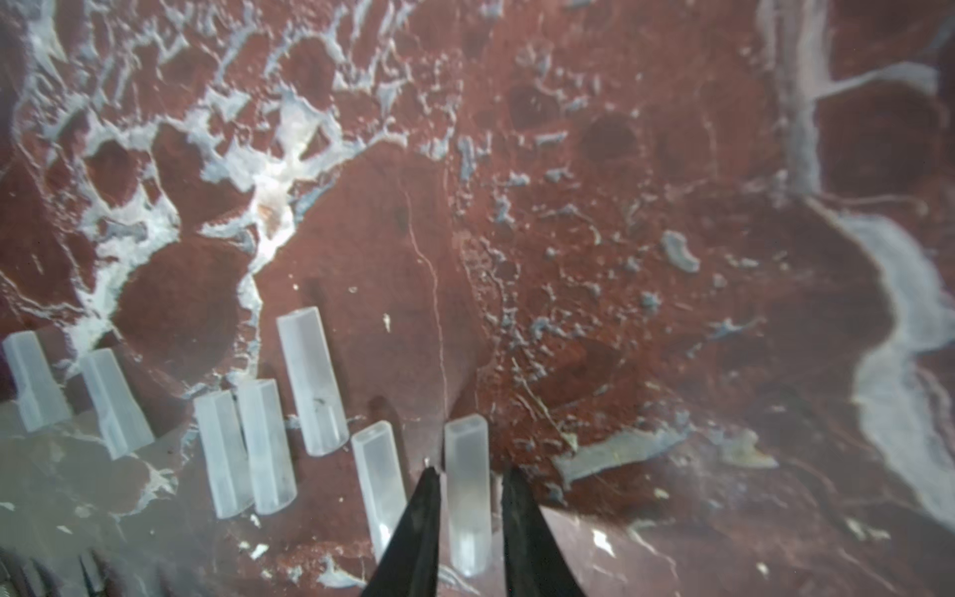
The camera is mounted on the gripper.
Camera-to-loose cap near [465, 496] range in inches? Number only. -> 3.7
